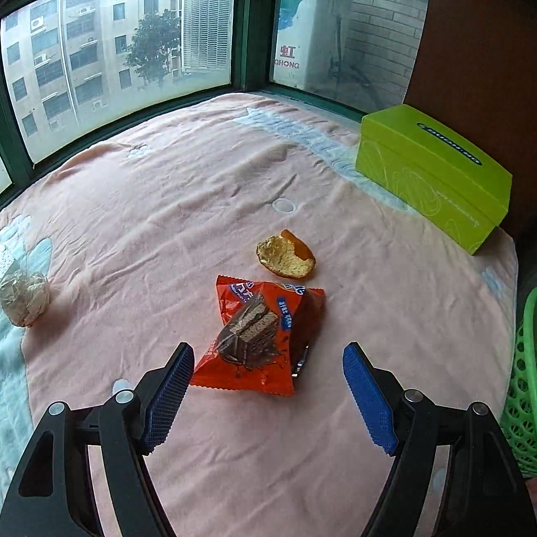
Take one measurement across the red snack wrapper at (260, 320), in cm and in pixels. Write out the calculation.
Physical size ≈ 6.9 cm
Opposite edges: (249, 389), (267, 281)
Apparent size = sqrt((267 - 249)^2 + (389 - 281)^2) = 109 px
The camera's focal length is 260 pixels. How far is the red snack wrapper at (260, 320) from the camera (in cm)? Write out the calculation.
Depth = focal length * physical size / apparent size = 260 * 6.9 / 109 = 16.5 cm
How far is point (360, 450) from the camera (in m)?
0.135
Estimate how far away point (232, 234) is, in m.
0.237
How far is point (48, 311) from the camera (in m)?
0.172
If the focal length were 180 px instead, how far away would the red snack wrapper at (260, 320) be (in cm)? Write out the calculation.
Depth = focal length * physical size / apparent size = 180 * 6.9 / 109 = 11.4 cm
